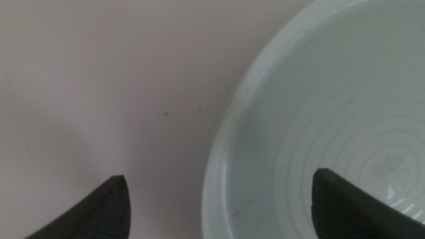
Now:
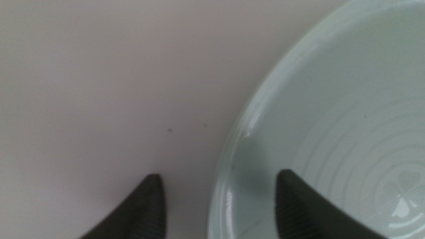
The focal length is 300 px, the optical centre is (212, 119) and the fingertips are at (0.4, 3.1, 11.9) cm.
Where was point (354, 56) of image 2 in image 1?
[337, 45]
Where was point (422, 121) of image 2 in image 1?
[402, 107]
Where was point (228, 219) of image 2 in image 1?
[222, 197]
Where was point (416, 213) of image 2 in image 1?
[400, 195]
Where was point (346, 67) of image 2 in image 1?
[329, 55]
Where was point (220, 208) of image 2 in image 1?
[215, 185]
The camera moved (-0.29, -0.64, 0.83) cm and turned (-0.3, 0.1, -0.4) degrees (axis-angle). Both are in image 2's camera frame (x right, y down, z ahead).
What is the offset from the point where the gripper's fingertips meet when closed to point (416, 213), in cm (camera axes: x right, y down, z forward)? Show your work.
Match in image 1: (400, 195)
Lens distortion: small
With the camera's turn undone = (400, 195) rotated by (0.3, -0.1, 0.4) degrees = (398, 195)
Shift in x = 398 - 416 = -18 px
Pixels from centre = 398 - 212 = 186 px
Depth = (focal length × move right - pixels from centre × move ahead) / shift = (300 × (-0.29) - 186 × 0.83) / (-18) = (-87 - 154.38) / (-18) = -241.38 / (-18) = 13.4 cm
Right of the camera = (x - centre x) × depth / focal length = (416 - 212) × 13.4 / 300 = 9.1 cm
Down from the camera = (y - centre y) × depth / focal length = (213 - 119) × 13.4 / 300 = 4.2 cm
Offset = (right, down, depth) - fingertips = (9.1, 4.2, 13.4) - (0.4, 3.1, 11.9) = (8.7, 1.1, 1.5) cm
Is that point where the fingertips would close? no
